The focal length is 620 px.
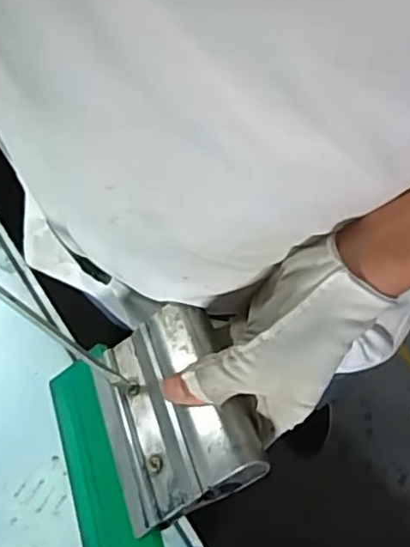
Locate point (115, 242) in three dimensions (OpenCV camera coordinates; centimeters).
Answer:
(-5.1, -1.8, 36.6)

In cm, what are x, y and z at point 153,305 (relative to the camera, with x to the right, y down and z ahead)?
(-3.8, 2.5, 47.7)

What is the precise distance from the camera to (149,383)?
1.290ft

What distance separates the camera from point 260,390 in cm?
33.8

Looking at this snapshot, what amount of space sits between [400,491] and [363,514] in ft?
0.336

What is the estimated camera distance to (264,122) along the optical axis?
26.0cm

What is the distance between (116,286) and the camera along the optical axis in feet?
1.557

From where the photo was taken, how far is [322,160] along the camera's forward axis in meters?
0.282

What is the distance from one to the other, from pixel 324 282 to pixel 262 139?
9.4 centimetres

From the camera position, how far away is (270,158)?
0.918 ft

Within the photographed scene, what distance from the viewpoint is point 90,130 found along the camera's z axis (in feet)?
0.911

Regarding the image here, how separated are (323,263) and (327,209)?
1.14 inches

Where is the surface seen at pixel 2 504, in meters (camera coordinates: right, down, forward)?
(-0.224, 0.259, 0.697)

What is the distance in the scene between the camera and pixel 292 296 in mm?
336

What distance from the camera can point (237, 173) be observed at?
0.948ft
